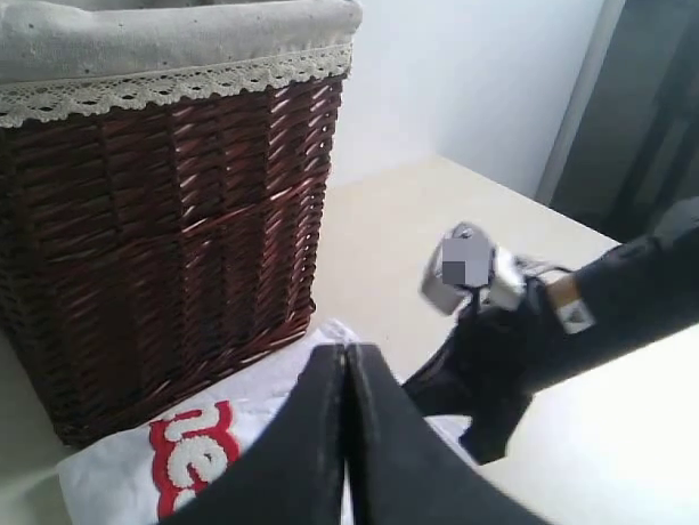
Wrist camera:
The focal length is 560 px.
the pale cloth liner at 151,43 distance from viewpoint	0.331 m
pixel 385,499 distance from viewpoint	0.066 m
pixel 375,290 distance from viewpoint	0.731 m
pixel 591,322 distance from viewpoint	0.373 m
